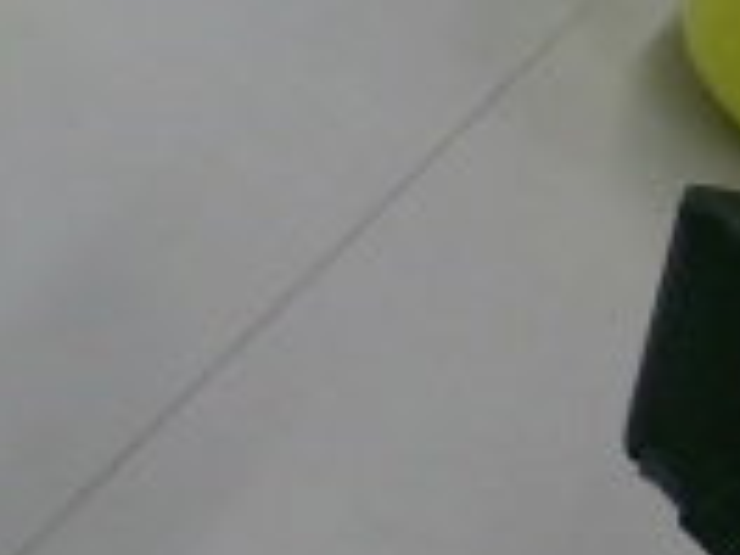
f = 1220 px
Of the spot at pixel column 36, row 518 and the spot at pixel column 344, row 372, the one in front from the camera's view is the spot at pixel column 36, row 518.
Of the spot at pixel column 193, row 8 and the spot at pixel column 114, row 434, the one in front from the camera's view is the spot at pixel column 114, row 434.
Of the spot at pixel column 540, row 400 and the spot at pixel column 103, row 384, the one in front from the camera's view is the spot at pixel column 103, row 384.
The depth of the spot at pixel column 249, row 294 is 194 millimetres.
